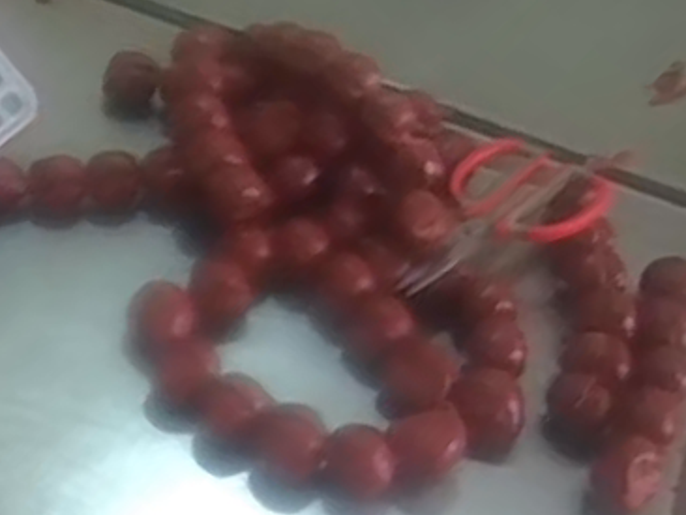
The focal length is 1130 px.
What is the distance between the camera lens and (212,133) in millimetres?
654

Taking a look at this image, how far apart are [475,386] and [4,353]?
24.7 cm

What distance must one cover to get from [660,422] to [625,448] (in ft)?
0.101

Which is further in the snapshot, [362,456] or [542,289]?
[542,289]

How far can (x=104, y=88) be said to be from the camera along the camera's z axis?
727 millimetres

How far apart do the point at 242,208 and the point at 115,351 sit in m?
0.105

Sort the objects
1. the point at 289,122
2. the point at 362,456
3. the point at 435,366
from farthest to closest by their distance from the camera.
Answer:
the point at 289,122
the point at 435,366
the point at 362,456

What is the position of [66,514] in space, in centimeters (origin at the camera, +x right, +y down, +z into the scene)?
(-13.1, 12.2, 52.7)

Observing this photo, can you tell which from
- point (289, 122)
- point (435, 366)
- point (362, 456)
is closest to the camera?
point (362, 456)

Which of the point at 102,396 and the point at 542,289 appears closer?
the point at 102,396

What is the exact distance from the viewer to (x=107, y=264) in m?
0.637

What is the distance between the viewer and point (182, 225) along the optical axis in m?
0.641

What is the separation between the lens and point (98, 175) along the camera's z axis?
0.658 m

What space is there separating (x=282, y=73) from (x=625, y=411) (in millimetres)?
273

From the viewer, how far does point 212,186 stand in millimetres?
636

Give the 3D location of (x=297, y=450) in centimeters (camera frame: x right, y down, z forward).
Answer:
(-2.2, 9.3, 54.5)

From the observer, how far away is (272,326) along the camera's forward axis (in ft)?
2.049

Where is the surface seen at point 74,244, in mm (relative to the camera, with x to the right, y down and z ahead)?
(-155, -8, 644)

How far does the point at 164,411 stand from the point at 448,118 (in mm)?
287

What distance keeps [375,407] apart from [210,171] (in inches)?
6.38

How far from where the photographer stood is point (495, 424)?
1.918ft

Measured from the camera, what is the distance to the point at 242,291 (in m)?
0.601

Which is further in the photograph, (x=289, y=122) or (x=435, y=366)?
(x=289, y=122)
